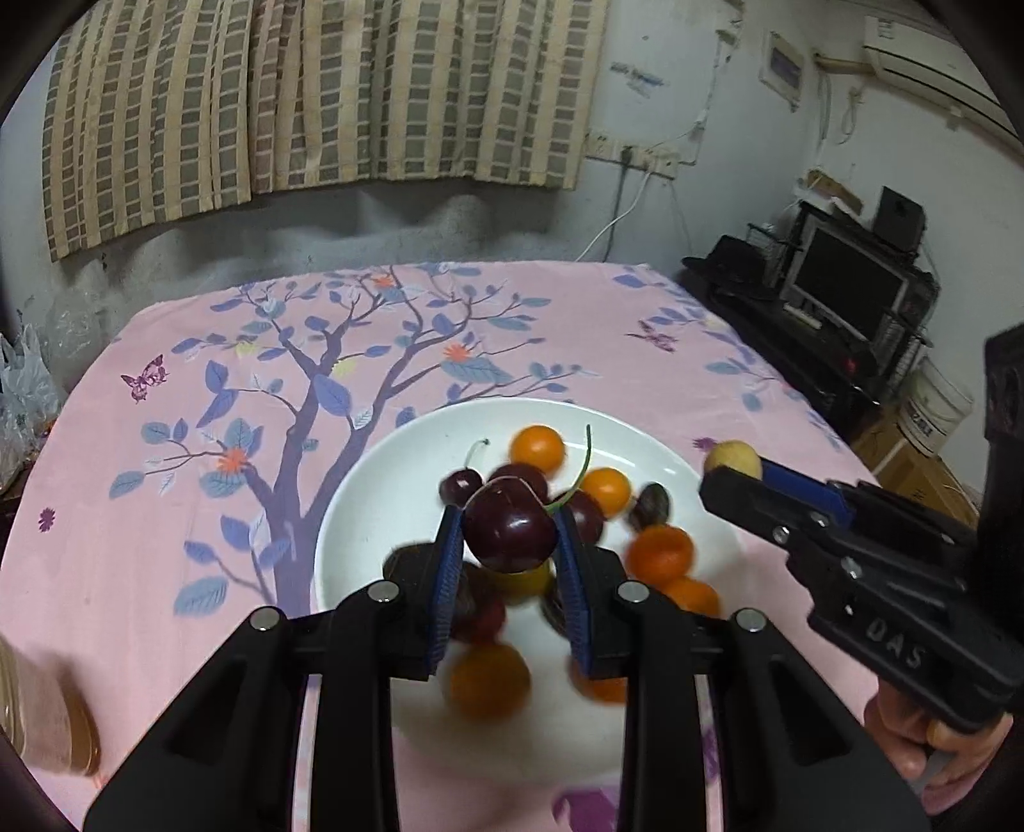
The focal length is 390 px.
### Is the dark cherry at (511, 535) narrow enough for a parallel gripper with a 2.1 inches stroke? Write 1 for yes and 0 for no.
1

### Destination is the white plate at (384, 474). Moving the dark cherry at (511, 535) there: closer to the camera or farther from the camera?
Farther

